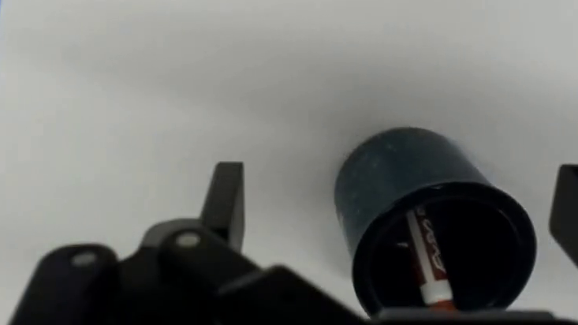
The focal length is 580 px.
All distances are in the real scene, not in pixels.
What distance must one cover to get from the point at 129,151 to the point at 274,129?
0.315 ft

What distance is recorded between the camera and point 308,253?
1.404 feet

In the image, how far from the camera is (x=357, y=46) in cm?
36.6

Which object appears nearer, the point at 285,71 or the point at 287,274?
the point at 287,274

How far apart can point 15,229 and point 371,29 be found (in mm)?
273

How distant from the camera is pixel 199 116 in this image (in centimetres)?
37.6

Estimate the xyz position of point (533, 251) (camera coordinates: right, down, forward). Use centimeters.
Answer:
(13.7, 4.9, 32.9)

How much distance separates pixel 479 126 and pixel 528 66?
0.167 ft

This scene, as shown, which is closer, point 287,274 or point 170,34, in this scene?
point 287,274

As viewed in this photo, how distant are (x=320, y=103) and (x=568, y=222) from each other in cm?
23.9

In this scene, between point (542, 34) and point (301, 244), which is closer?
point (542, 34)

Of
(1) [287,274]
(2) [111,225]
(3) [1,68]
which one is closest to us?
(1) [287,274]

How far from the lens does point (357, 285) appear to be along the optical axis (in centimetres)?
33.2

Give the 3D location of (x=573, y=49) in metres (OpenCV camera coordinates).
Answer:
(0.189, -0.075, 0.381)

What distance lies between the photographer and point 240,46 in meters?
0.359

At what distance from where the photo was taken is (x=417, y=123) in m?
0.394

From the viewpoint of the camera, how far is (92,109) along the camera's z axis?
36.7cm

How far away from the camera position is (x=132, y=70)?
0.359 metres

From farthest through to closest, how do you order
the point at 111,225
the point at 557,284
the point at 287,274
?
the point at 557,284 > the point at 111,225 > the point at 287,274

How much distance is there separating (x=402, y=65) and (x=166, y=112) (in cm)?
15.6

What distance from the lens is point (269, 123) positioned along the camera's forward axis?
383mm

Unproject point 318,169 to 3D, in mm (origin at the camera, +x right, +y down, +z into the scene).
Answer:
(20, 5, 400)

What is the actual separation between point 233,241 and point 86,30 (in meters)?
0.258
